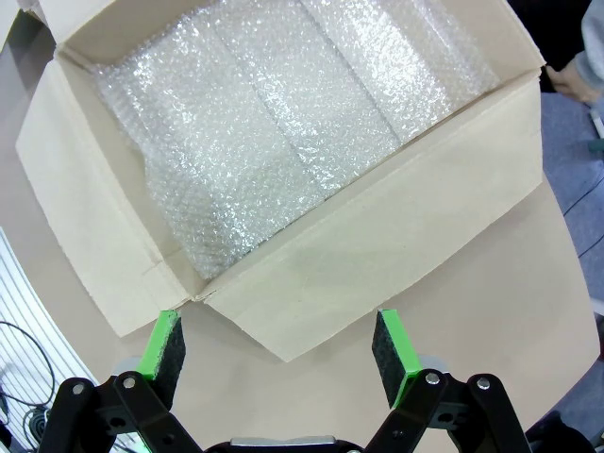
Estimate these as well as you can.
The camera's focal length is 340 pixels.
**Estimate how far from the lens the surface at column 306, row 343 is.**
roughly 31.2 centimetres

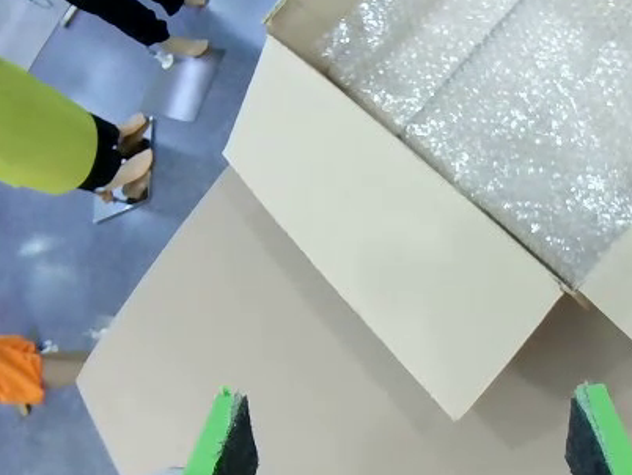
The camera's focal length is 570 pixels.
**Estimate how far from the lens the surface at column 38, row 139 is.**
roughly 173.4 centimetres

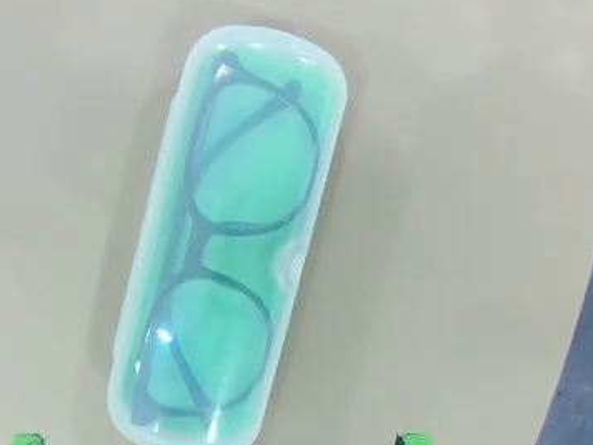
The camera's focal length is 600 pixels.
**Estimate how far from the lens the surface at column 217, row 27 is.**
roughly 23.6 centimetres

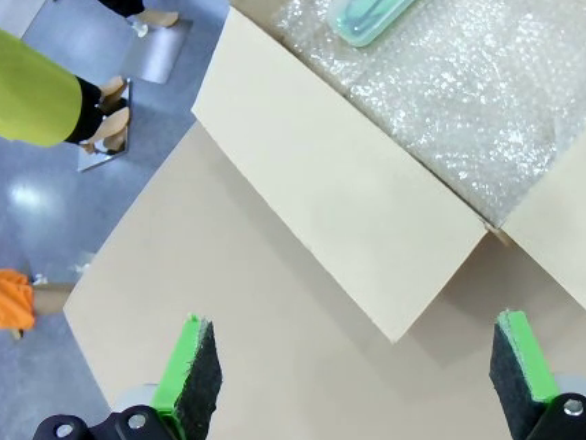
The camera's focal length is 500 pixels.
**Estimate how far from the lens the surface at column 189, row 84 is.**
roughly 191.0 centimetres

